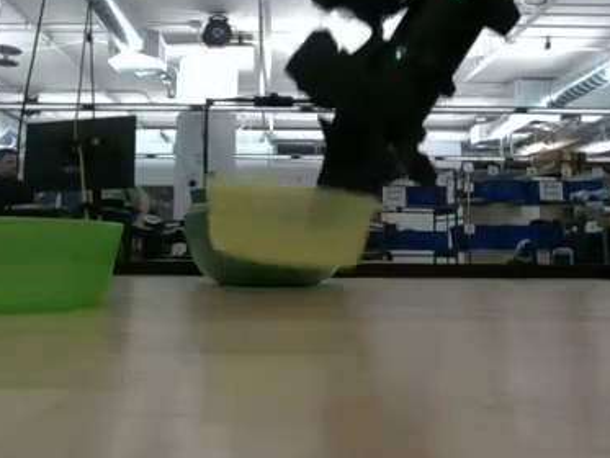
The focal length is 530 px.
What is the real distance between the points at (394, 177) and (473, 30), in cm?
12.1
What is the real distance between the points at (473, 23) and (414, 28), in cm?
4.3
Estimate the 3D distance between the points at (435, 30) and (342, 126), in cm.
9.6
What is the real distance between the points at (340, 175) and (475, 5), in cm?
15.5
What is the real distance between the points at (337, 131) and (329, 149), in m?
0.022
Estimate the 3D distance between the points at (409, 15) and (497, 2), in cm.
6.3
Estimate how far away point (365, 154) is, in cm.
38.1
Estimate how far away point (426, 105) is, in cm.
39.2
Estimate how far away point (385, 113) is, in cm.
38.3
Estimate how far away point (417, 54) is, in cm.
38.2
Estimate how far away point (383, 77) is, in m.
0.388
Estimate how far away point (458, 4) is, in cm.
38.1
